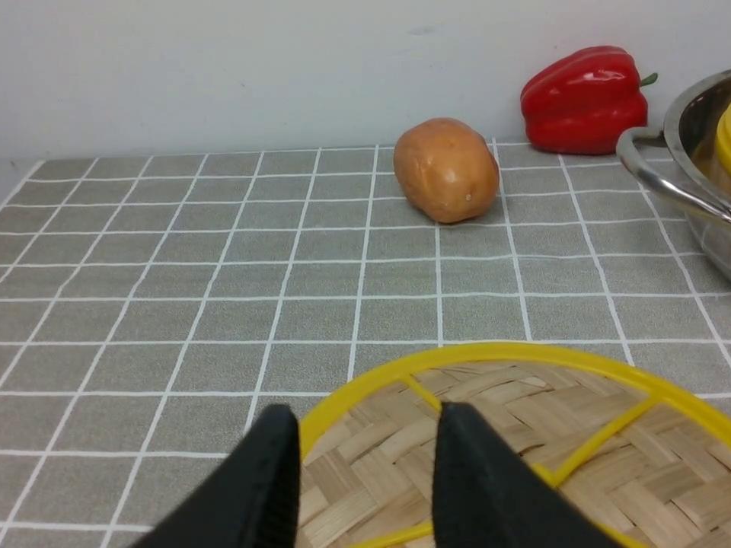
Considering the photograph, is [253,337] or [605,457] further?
[253,337]

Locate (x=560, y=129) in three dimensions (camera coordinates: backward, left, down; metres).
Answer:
(-0.515, -0.144, -0.107)

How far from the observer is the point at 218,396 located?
0.345 m

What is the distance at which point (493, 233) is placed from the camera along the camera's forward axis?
450mm

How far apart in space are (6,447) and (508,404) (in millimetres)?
237

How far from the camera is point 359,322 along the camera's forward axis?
0.386 m

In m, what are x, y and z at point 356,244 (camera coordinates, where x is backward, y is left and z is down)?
(-0.450, 0.006, -0.019)

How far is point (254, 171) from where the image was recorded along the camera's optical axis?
54.7 cm

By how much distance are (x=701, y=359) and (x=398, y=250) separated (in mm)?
184

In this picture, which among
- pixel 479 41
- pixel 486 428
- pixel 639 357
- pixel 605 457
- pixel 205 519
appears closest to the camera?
pixel 205 519

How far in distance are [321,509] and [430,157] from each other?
0.824 feet

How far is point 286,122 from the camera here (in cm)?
57.2

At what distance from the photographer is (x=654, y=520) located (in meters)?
0.239

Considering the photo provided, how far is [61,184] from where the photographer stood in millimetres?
552

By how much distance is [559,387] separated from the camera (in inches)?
11.90

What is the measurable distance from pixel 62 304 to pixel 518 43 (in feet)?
1.231

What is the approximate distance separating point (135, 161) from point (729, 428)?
1.564 ft

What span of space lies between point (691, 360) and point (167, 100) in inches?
17.01

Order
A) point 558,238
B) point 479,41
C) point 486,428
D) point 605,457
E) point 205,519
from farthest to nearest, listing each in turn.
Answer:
point 479,41 → point 558,238 → point 605,457 → point 486,428 → point 205,519

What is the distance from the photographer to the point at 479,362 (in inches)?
12.89

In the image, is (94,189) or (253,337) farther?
(94,189)

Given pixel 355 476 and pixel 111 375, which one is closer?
pixel 355 476

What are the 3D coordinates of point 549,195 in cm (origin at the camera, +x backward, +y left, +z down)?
(-48.4, -12.8, -5.5)
